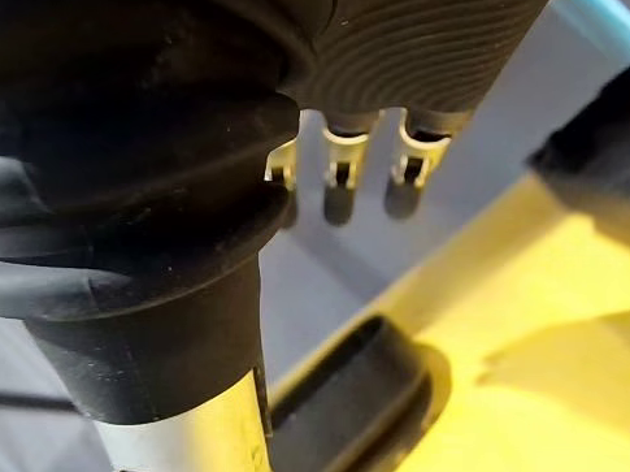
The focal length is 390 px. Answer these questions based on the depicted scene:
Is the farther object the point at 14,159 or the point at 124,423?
the point at 124,423

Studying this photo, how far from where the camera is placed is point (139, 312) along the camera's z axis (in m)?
0.061

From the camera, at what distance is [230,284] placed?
0.067 meters

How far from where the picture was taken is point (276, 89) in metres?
0.068

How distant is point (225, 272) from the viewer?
6.2 cm

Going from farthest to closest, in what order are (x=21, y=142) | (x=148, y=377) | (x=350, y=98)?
(x=350, y=98) → (x=148, y=377) → (x=21, y=142)

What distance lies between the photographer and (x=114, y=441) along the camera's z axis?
0.073 m

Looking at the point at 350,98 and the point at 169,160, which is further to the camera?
the point at 350,98

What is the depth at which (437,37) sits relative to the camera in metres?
0.073

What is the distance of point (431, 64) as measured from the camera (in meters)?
0.080

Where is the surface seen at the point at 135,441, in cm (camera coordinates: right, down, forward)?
(-3.5, 4.0, 7.2)

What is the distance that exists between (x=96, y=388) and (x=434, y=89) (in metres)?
0.091

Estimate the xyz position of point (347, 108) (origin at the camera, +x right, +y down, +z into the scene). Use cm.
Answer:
(0.8, -3.0, 9.6)

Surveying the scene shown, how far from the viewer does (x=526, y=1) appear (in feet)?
0.222

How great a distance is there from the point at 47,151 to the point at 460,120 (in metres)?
0.094

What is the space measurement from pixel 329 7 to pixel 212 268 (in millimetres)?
44

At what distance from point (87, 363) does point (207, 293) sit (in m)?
0.025

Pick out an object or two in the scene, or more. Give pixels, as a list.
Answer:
- housing (340, 408)
